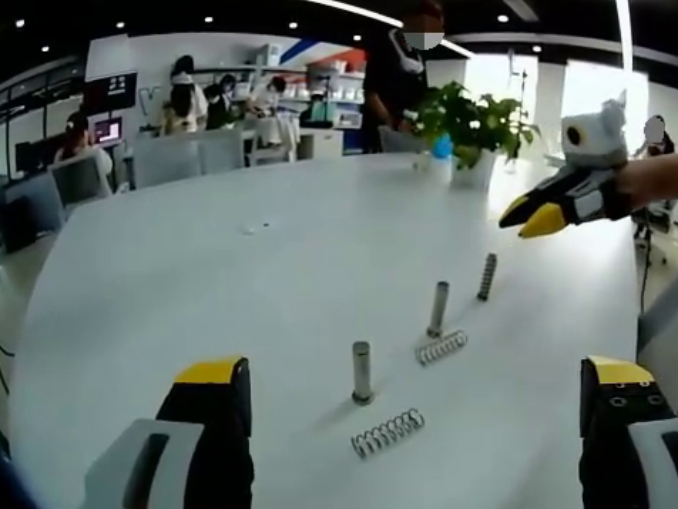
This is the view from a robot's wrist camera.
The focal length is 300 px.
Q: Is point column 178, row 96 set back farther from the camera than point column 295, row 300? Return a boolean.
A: True
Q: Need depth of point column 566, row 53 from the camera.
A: Around 7.4 feet.
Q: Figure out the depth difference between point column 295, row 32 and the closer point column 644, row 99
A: Around 6.6 feet.
